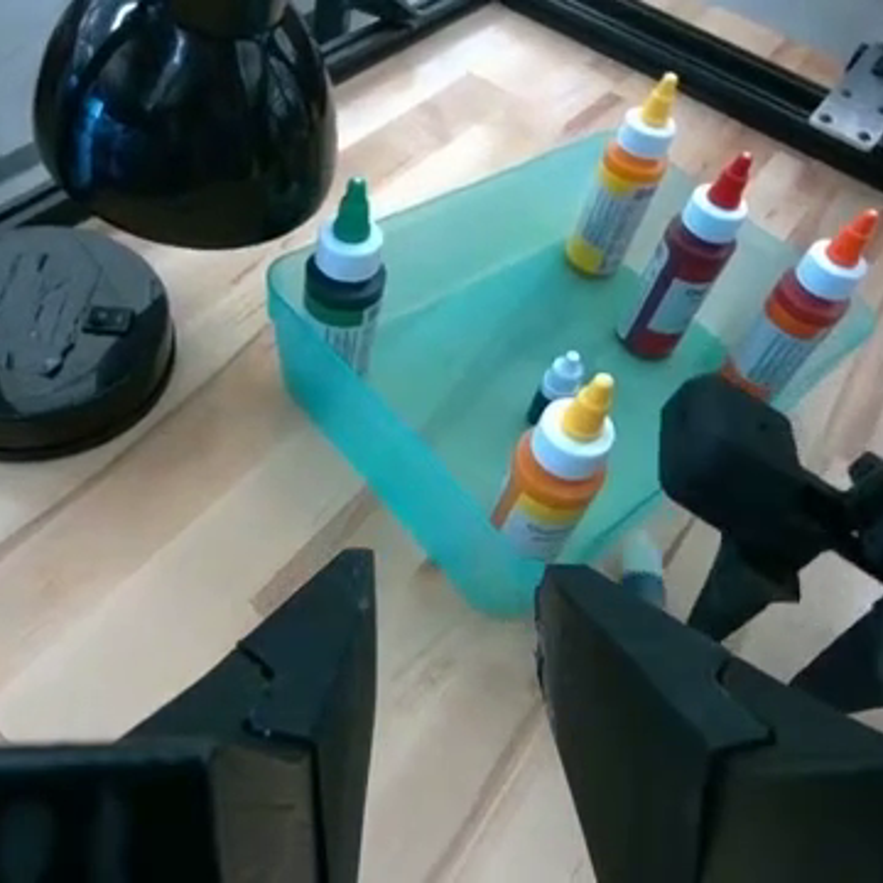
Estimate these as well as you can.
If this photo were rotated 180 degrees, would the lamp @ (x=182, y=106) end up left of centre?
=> no
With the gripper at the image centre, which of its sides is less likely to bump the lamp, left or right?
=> right
